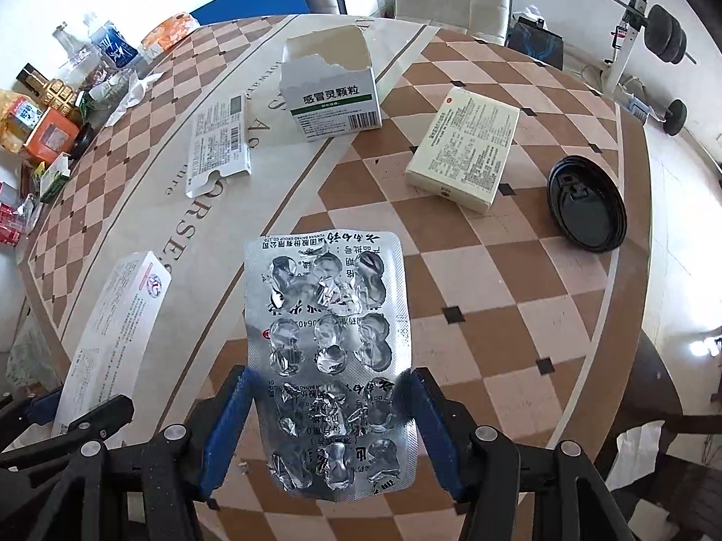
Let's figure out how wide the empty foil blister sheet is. approx. 2.3 in
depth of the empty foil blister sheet approx. 4.4 in
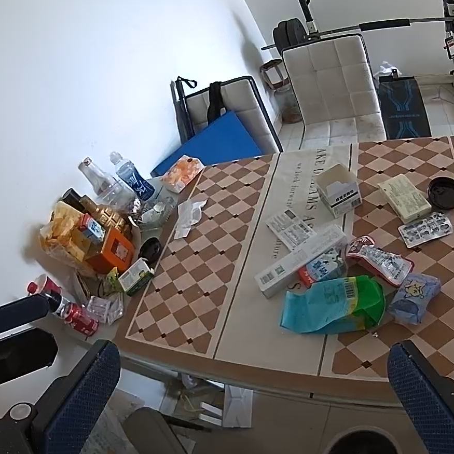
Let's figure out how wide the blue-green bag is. approx. 4.0 in
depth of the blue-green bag approx. 22.0 in
